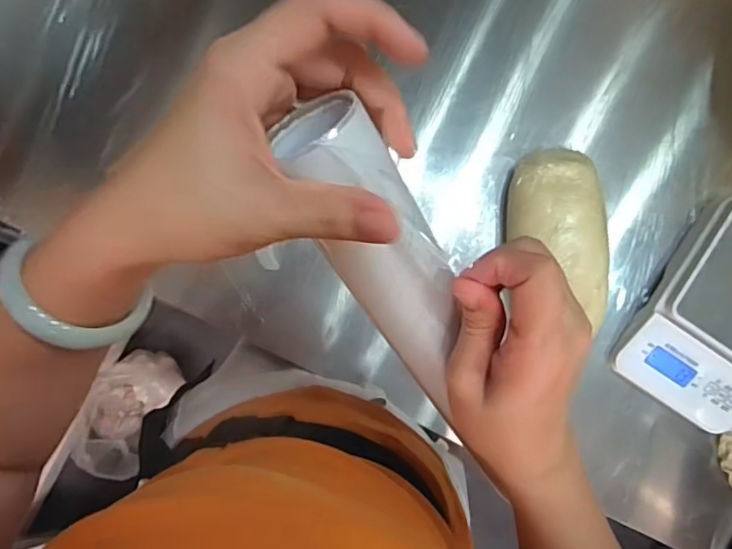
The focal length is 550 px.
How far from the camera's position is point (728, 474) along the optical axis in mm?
587

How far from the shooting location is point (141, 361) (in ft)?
4.475

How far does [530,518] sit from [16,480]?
0.287 m

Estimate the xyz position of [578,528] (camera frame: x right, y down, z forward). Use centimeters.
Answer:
(11.7, 13.9, 28.4)

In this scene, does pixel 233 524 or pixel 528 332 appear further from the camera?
pixel 233 524

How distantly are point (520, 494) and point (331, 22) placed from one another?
227 millimetres

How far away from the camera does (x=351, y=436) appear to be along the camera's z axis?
1.399 feet

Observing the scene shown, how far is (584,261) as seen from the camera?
0.549 meters

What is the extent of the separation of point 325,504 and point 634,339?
423mm

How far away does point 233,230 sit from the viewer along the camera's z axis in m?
0.207

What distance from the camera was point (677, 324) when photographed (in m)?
0.555

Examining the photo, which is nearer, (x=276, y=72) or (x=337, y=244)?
(x=276, y=72)

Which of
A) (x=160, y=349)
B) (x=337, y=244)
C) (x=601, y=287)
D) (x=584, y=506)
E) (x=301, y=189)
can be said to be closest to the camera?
(x=301, y=189)

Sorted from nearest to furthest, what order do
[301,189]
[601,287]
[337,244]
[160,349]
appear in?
1. [301,189]
2. [337,244]
3. [601,287]
4. [160,349]

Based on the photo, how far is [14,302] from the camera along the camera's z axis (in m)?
0.248

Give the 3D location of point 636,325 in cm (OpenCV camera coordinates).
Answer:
(29.2, 5.5, 57.1)

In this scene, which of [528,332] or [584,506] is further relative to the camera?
[584,506]

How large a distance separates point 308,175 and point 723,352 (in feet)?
1.797

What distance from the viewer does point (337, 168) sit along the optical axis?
20.9 centimetres

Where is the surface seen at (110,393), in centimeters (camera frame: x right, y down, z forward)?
(-60.3, 28.7, 134.7)

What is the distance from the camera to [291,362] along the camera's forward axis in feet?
2.040

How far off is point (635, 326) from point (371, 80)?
469 millimetres

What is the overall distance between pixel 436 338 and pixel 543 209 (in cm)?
33.7
